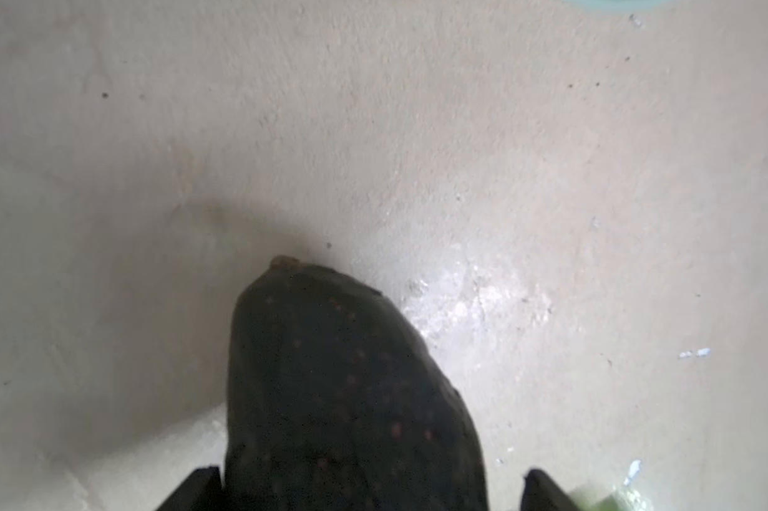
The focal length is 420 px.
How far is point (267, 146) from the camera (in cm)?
11.0
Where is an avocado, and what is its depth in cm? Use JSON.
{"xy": [356, 482], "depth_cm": 7.1}
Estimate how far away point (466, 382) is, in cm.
14.0
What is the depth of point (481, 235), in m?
0.131
